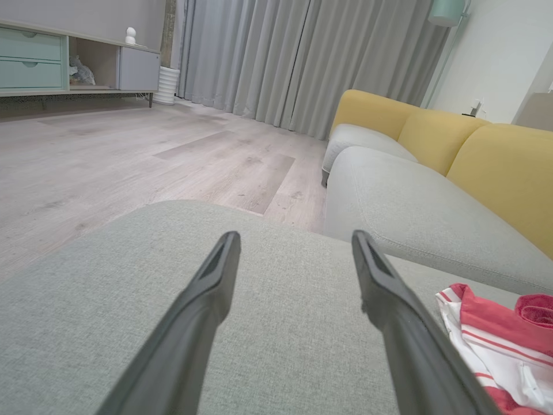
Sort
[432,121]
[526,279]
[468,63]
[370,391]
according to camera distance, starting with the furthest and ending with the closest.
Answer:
[468,63] > [432,121] > [526,279] > [370,391]

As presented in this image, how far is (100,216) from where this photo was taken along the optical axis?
38.75 inches

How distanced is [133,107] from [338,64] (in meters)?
2.269

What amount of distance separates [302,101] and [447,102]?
1.643 meters

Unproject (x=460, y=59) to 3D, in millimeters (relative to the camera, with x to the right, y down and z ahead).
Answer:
(1717, -1393, 2532)

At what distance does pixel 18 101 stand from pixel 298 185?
1948mm

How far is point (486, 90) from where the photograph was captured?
192.5 centimetres

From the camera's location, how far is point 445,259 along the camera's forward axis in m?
0.544

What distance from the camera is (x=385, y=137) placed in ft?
7.591

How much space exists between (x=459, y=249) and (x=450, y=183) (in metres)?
0.730

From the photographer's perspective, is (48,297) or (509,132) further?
(509,132)

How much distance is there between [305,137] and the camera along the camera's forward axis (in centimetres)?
342.3

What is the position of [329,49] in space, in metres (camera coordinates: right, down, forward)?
(0.619, -1.830, 3.291)

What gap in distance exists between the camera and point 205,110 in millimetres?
3373

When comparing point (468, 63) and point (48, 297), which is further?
point (468, 63)

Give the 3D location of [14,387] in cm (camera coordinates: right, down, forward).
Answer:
(-15.2, 10.4, 15.8)

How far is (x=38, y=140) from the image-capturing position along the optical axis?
144.4 cm

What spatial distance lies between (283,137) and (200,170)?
1.657m

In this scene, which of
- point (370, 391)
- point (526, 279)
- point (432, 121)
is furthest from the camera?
point (432, 121)

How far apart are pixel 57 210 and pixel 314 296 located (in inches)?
40.28

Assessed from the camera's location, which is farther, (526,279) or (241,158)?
(241,158)

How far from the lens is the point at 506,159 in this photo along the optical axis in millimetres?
1055

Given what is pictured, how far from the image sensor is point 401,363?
0.064 m
